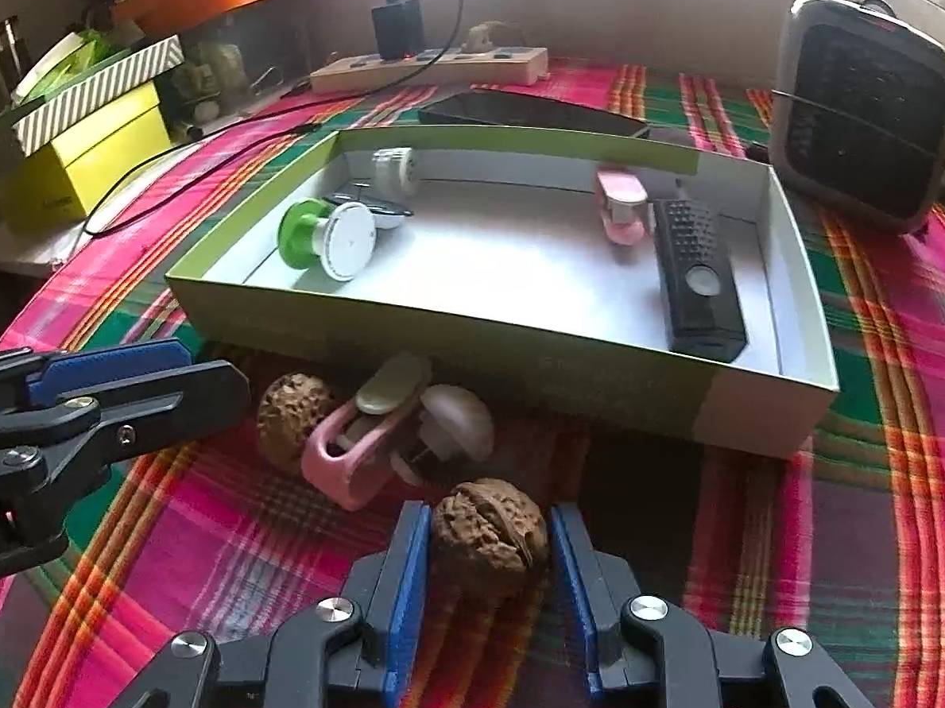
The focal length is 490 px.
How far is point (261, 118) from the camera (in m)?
0.432
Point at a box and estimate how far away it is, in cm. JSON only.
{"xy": [503, 281], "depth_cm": 19.9}
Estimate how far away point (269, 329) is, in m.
0.170
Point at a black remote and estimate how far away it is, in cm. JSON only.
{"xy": [702, 303], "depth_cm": 15.1}
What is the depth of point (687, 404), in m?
0.131
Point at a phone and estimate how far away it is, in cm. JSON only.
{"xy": [472, 106], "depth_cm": 32.7}
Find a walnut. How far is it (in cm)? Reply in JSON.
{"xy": [489, 532], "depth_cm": 10.8}
